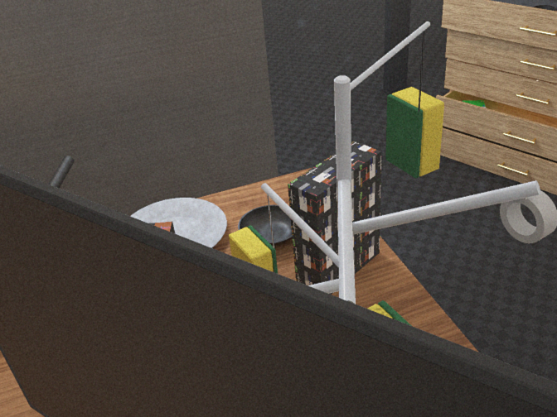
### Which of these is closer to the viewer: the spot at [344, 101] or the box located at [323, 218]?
spot at [344, 101]

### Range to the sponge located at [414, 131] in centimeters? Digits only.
67.9

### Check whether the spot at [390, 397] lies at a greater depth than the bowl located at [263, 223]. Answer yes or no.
no

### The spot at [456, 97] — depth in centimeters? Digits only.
259.9

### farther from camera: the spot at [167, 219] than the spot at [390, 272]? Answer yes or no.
yes

